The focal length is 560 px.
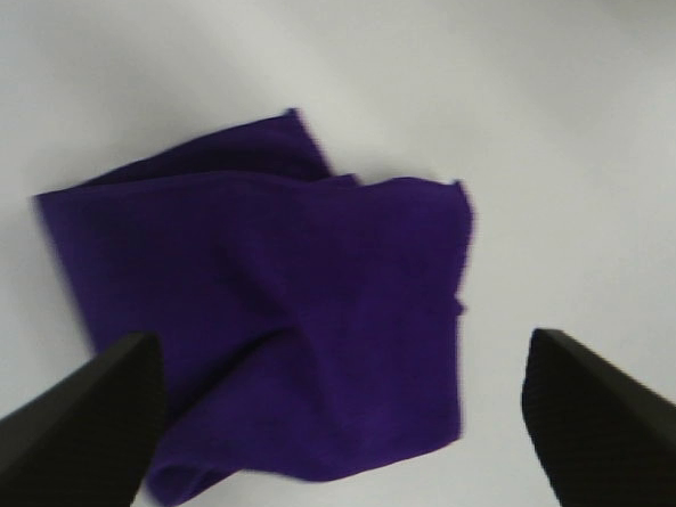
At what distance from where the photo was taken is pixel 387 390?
10.86 inches

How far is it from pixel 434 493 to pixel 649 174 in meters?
0.212

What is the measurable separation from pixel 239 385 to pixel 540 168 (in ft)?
0.640

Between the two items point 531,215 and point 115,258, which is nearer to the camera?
point 115,258

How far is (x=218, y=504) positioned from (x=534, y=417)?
0.195m

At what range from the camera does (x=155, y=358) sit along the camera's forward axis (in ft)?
0.382

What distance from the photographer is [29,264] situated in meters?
0.253

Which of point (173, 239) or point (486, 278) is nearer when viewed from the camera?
point (173, 239)

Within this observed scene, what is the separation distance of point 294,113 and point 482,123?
0.103 m

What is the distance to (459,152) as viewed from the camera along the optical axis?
0.977ft

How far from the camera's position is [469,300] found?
296 mm

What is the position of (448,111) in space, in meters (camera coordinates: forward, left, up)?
(0.297, -0.059, 0.076)

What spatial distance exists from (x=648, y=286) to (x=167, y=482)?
0.269 metres

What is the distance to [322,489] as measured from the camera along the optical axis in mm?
277

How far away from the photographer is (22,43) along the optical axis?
253 mm

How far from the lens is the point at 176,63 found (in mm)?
267

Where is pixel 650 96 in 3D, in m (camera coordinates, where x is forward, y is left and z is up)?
(0.323, -0.181, 0.091)

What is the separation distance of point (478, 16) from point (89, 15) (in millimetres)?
198

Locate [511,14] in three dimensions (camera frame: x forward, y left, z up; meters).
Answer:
(0.307, -0.096, 0.133)

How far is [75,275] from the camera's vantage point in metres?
0.252
